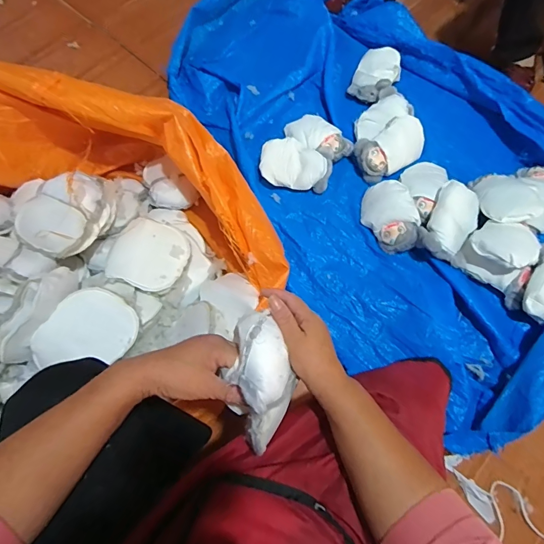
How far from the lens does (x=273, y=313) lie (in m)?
0.448

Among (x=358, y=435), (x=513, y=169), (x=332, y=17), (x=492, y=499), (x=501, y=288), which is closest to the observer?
(x=358, y=435)

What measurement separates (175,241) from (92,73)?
70.4 centimetres

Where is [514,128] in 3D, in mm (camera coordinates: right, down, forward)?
(618, -366, 923)

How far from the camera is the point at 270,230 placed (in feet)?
2.404

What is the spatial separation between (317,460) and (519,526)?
1.714ft

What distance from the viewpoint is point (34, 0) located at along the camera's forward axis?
124.7cm

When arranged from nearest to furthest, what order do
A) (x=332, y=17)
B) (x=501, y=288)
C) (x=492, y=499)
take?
(x=492, y=499) → (x=501, y=288) → (x=332, y=17)

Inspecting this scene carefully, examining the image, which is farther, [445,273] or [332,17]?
[332,17]

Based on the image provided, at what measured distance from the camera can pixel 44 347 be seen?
668 millimetres

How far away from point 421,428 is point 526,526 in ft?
1.526

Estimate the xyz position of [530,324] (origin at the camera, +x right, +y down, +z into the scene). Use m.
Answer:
(0.547, 0.108, 0.789)

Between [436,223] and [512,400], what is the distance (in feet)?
1.212

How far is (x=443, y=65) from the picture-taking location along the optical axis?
99.0cm

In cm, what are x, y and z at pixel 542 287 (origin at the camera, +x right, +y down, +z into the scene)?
(53.8, 3.0, 73.9)

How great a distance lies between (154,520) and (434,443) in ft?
1.065

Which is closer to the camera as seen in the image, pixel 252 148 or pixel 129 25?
pixel 252 148

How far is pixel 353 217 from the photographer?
0.926 m

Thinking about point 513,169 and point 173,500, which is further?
point 513,169

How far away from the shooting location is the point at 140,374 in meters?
0.400

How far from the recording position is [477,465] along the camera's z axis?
2.390 feet

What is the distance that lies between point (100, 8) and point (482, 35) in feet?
4.268

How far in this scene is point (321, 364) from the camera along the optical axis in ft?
1.404
